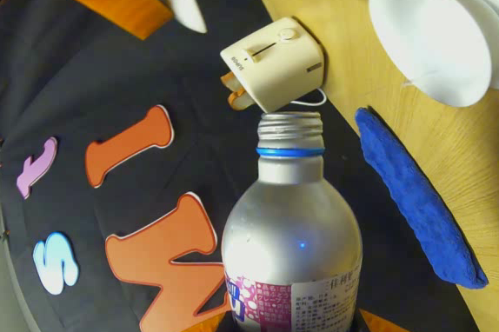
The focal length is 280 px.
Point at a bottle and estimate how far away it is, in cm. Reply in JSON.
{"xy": [290, 233], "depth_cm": 9.2}
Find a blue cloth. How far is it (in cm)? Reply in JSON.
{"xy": [425, 211], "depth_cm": 38.9}
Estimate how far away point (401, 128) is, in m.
0.343
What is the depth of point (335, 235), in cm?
9.7
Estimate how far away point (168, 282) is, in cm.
54.5
